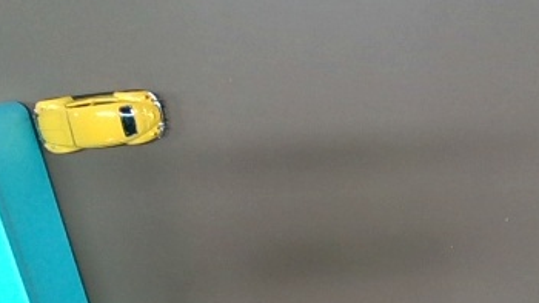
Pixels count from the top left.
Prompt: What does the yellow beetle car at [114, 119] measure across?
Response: around 0.045 m

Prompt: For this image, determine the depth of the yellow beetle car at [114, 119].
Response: around 0.505 m

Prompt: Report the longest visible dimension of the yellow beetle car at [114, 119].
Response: around 0.109 m

